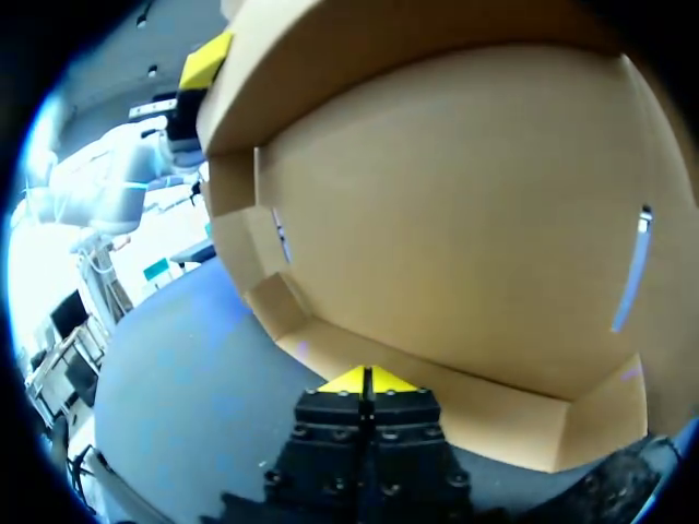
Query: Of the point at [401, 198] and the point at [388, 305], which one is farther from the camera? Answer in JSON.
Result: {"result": "point at [388, 305]"}
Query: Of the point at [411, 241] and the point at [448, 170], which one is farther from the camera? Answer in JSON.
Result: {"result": "point at [411, 241]"}
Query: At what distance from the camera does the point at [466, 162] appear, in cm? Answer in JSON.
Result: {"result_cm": 6.1}
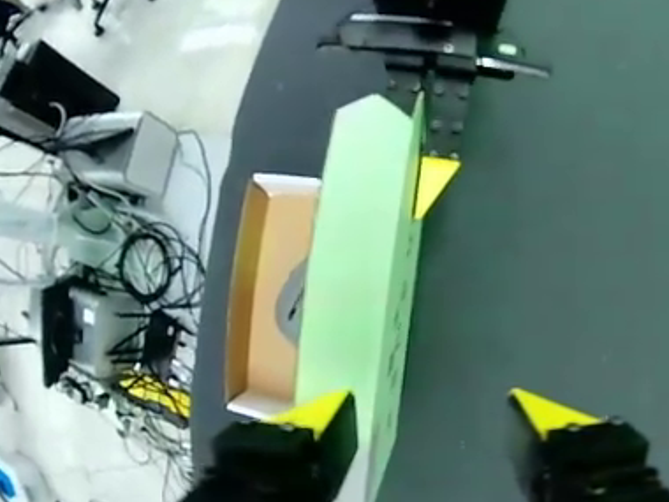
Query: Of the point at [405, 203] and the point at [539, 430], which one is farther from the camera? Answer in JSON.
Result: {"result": "point at [405, 203]"}
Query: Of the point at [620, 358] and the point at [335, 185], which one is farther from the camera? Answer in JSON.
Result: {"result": "point at [620, 358]"}
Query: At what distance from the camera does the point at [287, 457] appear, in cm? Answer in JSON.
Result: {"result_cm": 8.1}
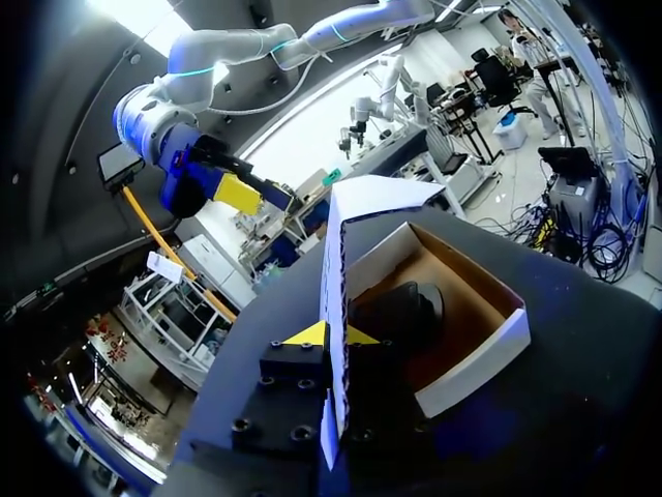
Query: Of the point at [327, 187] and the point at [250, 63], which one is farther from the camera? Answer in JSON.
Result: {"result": "point at [327, 187]"}
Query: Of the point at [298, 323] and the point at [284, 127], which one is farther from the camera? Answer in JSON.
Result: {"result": "point at [284, 127]"}
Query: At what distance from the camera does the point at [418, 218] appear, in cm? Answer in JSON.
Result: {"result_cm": 33.0}
